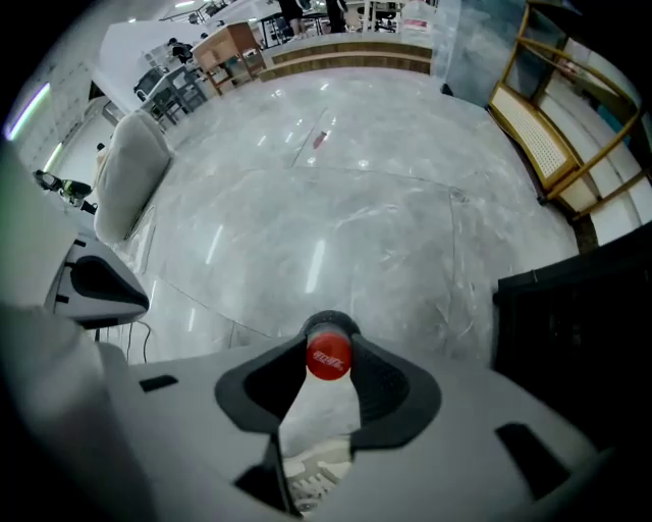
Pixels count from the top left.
(1) Would you say the spot at [324, 375] sits under 4 cm away from the camera? Format: JSON
Solution: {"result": false}
(2) Would you say the spot at [386, 149] sits under 20 cm away from the camera? Format: JSON
Solution: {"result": false}
(3) Would you say the spot at [327, 350] sits under 6 cm away from the camera? Format: JSON
Solution: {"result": false}
